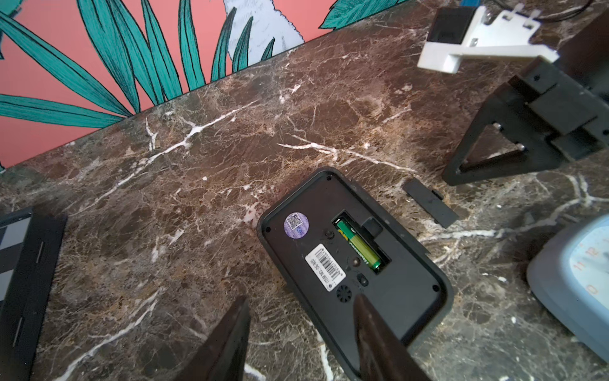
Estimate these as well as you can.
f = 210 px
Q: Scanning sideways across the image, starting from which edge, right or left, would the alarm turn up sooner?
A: right
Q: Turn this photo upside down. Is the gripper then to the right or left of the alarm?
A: right
